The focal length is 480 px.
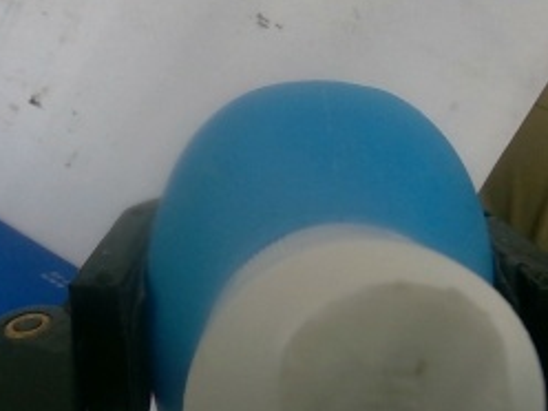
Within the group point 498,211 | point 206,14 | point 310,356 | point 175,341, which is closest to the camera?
point 310,356

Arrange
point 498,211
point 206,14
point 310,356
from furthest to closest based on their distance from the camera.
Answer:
point 498,211, point 206,14, point 310,356

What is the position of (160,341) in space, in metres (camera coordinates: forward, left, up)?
(0.080, 0.019, -0.023)

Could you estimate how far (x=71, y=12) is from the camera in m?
0.278

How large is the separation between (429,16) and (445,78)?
3.7cm

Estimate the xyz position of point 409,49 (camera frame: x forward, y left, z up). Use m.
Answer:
(0.283, -0.080, 0.092)

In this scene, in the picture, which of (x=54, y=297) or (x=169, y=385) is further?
(x=54, y=297)

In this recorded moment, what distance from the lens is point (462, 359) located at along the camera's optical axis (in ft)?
0.188

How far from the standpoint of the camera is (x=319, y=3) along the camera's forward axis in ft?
0.917

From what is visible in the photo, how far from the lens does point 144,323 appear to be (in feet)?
0.271

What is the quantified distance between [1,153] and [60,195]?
0.044m

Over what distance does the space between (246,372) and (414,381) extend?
0.020 metres

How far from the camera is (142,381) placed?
8.1 centimetres

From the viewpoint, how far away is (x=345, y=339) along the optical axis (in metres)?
0.056

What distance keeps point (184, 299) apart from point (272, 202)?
2.1 cm

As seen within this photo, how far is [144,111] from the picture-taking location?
11.19 inches

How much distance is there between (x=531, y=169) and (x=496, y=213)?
0.051 m

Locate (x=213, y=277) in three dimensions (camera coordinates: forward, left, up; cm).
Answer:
(7.5, 1.0, -1.1)

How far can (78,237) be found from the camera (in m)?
0.291

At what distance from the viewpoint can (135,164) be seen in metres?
0.287

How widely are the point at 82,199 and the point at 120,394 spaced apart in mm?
235

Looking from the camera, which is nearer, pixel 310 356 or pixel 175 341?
pixel 310 356

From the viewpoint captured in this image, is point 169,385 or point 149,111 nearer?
point 169,385
